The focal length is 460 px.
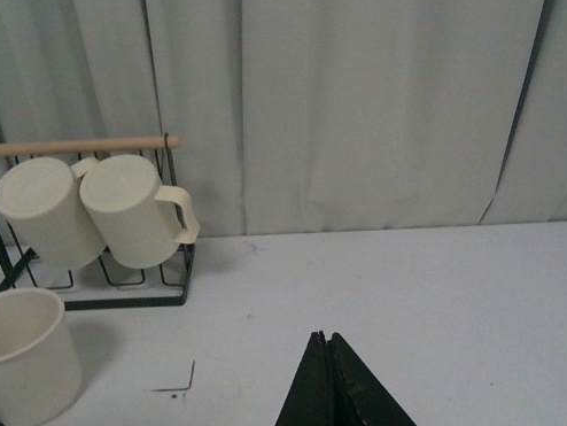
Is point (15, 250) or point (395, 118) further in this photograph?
point (15, 250)

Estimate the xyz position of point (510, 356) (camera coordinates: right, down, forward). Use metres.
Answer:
(0.220, 0.140, 0.440)

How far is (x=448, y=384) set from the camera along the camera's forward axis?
0.411 m

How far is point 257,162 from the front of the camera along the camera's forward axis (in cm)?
57.5

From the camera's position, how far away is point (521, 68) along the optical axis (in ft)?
1.722

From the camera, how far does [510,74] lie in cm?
52.8

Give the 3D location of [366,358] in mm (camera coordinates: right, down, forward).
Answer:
(81, 142, 441)

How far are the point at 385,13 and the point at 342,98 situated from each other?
0.098 metres

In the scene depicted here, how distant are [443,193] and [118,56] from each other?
0.436 meters

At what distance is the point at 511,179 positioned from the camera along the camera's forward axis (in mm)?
614

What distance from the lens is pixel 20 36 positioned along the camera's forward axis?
46.5 cm

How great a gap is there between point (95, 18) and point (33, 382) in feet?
1.155

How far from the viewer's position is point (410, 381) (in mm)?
414

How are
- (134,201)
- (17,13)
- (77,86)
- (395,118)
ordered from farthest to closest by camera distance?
(395,118), (77,86), (17,13), (134,201)

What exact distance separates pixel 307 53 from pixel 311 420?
483mm

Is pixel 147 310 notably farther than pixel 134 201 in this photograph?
Yes

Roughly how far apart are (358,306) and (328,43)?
0.290m

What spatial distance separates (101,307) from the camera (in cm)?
50.8

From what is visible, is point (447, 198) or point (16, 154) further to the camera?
point (447, 198)

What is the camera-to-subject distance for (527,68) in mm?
531

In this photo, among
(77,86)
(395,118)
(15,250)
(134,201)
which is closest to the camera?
(134,201)

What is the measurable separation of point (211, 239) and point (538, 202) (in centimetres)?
45.9

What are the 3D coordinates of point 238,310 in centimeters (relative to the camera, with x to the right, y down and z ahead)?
(-5.1, 10.9, 50.5)
